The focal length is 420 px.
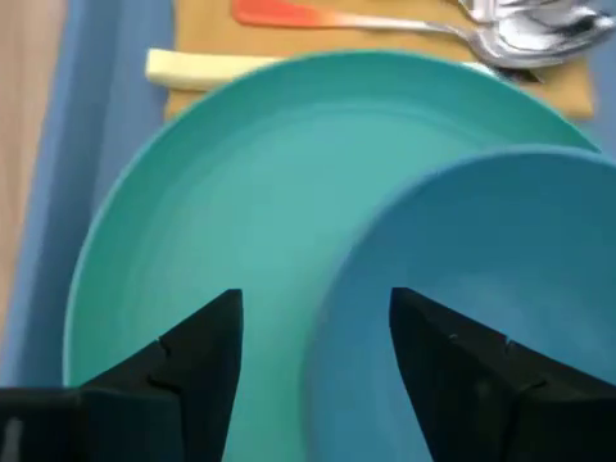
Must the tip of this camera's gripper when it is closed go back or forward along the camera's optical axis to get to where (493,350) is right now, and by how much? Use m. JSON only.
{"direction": "back", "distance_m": 0.037}

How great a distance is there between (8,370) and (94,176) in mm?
94

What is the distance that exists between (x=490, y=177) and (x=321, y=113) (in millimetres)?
93

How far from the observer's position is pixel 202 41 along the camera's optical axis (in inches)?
8.65

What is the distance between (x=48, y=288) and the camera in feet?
0.546

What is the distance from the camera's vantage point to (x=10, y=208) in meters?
0.194

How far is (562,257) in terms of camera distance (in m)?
0.147

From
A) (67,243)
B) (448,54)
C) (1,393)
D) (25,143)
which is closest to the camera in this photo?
(1,393)

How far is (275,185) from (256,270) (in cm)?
4.0

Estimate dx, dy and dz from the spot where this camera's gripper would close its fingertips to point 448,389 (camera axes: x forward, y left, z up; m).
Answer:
(-0.030, -0.024, -0.010)

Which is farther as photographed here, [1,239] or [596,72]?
[596,72]

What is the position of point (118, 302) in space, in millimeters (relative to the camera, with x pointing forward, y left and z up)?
(167, 79, -30)

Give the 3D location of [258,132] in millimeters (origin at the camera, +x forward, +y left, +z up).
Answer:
(193, 24, 46)

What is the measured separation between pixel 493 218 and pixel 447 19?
14.8 cm

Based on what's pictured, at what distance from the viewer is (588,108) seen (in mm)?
229

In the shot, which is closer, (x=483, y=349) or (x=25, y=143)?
(x=483, y=349)

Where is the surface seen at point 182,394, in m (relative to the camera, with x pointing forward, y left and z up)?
(0.057, 0.018, -0.023)

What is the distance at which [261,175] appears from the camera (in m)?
0.193

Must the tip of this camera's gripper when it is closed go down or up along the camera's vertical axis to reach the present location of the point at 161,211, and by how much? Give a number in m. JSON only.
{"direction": "up", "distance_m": 0.028}

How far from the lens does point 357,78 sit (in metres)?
0.199

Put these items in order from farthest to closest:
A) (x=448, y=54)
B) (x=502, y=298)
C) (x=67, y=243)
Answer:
(x=448, y=54), (x=67, y=243), (x=502, y=298)

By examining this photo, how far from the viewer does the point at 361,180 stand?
0.200m

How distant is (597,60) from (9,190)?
33.1 cm

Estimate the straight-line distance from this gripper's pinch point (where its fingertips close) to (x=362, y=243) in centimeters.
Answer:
2.6

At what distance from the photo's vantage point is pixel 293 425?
0.553 ft

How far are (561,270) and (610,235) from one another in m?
0.019

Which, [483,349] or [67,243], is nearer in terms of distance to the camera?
[483,349]
